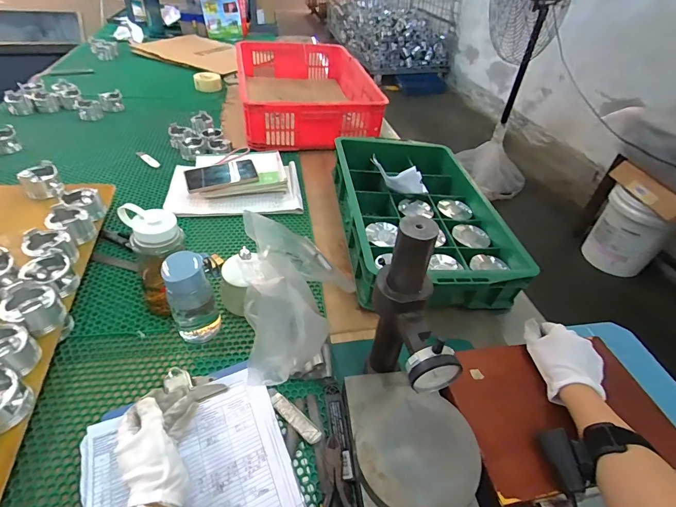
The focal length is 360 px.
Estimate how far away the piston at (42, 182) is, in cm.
73.5
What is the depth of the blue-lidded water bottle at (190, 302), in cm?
55.8
